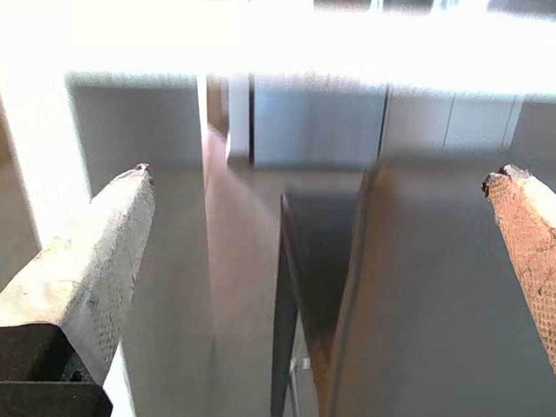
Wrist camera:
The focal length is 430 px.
Not the pixel distance, the real one: how far is the spot at pixel (105, 325) from the spot at pixel (303, 44)?
Options: 18.6cm | 39.0cm | 81.8cm
Answer: 18.6cm
Who's closer to the camera, the spot at pixel (27, 93) or the spot at pixel (3, 226)?
Options: the spot at pixel (3, 226) | the spot at pixel (27, 93)
Answer: the spot at pixel (27, 93)
Find the depth of the spot at pixel (396, 209).
Options: 21.4cm | 33.4cm
Answer: 21.4cm
Estimate the distance that separates the spot at pixel (12, 345) and the spot at pixel (396, 209).
Options: 34.0cm | 123.1cm | 64.7cm | 17.8cm
Answer: 17.8cm
What's the camera depth reading for the spot at pixel (303, 44)?
Options: 13.1cm | 22.9cm
Answer: 22.9cm
Camera distance of the spot at pixel (36, 49)?
Options: 44.4cm | 22.4cm
Answer: 22.4cm
Less than 20cm between the lens and the spot at pixel (12, 345)?
Options: Yes | No
Answer: Yes
What's the depth of the spot at pixel (105, 325) in this frame?
Options: 9.0cm | 5.2cm | 15.6cm | 27.1cm
Answer: 9.0cm
